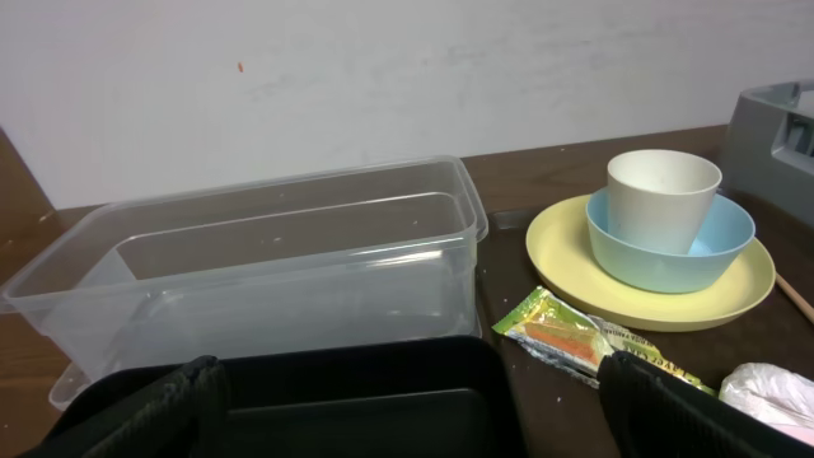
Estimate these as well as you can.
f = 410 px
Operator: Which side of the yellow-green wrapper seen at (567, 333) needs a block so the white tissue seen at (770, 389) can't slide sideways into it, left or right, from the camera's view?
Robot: Right.
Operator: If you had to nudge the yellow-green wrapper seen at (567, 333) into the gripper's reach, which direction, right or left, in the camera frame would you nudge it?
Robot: Left.
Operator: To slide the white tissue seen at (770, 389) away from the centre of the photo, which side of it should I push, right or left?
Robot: Left.
